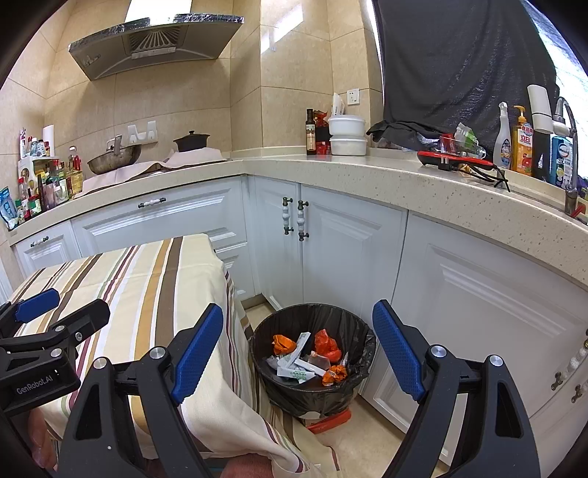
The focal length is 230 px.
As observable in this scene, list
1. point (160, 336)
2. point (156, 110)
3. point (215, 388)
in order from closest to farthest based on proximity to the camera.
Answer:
1. point (215, 388)
2. point (160, 336)
3. point (156, 110)

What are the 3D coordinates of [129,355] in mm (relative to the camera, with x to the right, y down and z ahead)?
(-217, 139, 207)

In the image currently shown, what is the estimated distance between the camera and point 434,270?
33.8cm

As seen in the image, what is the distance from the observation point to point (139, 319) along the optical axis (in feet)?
0.893

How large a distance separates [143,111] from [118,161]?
495mm

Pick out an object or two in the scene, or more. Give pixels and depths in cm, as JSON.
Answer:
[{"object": "striped desk", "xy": [146, 279], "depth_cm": 37.6}, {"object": "trash bin", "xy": [312, 396], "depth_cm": 35.3}]

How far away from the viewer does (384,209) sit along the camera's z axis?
15.77 inches

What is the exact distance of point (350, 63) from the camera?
0.886 m

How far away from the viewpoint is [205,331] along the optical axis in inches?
3.66

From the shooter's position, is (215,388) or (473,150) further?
(473,150)

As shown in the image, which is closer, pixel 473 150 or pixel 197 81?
pixel 473 150

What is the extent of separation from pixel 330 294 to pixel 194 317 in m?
0.427

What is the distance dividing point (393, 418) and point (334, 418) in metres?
0.184

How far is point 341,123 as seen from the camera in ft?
2.899

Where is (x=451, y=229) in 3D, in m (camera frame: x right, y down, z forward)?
(0.241, -0.027, 0.293)

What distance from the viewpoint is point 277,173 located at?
66.3 cm

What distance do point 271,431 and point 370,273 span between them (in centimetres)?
37.5

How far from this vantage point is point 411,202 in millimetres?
318
